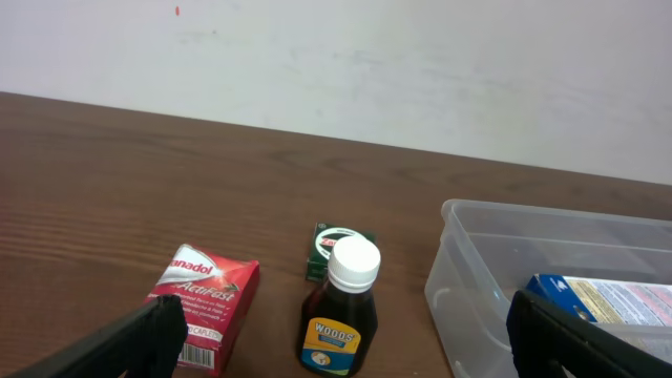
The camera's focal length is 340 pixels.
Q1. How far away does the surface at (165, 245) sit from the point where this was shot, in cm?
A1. 33.1 cm

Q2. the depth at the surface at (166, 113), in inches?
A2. 22.2 in

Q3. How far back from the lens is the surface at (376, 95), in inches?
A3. 21.9 in

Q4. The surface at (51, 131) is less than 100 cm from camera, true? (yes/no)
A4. Yes

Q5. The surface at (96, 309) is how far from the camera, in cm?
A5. 26.2 cm

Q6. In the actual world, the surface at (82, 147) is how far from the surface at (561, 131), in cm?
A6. 75.6 cm

